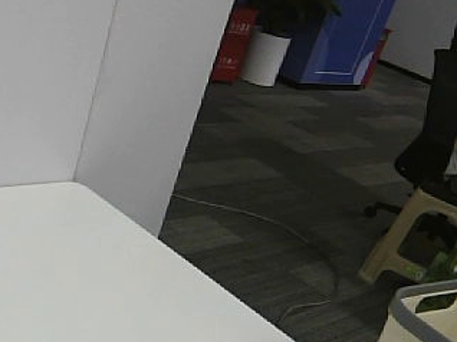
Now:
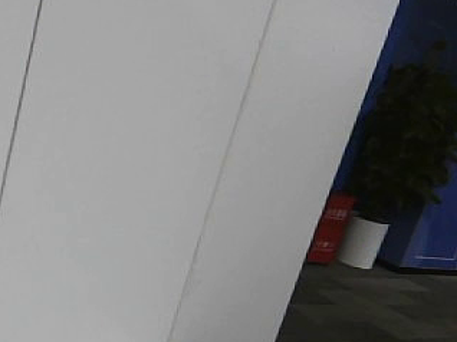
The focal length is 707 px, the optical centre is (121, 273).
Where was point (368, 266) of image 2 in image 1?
[270, 83]
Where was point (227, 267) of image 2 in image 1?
[140, 63]
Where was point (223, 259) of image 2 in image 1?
[136, 53]
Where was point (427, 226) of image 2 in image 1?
[327, 39]
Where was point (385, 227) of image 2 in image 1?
[287, 42]
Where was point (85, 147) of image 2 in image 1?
out of view
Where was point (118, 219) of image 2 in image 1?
[23, 4]
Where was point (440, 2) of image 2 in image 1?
out of view
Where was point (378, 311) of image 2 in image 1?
[280, 127]
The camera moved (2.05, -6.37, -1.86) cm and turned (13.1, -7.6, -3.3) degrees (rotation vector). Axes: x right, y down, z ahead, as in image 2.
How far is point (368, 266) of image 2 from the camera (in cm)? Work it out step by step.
Match in image 1: (270, 83)
Lens distortion: small
Without the rotation = (270, 83) rotated by (-13.1, 7.6, 3.3) degrees = (371, 257)
Disparity in y = 257 - 266 = -9 px, too small to triangulate
Depth by eye: about 573.0 cm
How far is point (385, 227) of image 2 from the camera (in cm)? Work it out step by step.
Match in image 1: (287, 42)
Lens distortion: small
Without the rotation = (287, 42) rotated by (-13.1, 7.6, 3.3) degrees = (388, 218)
Disparity in y = 218 - 227 = -9 px, too small to triangulate
Depth by eye: about 566.5 cm
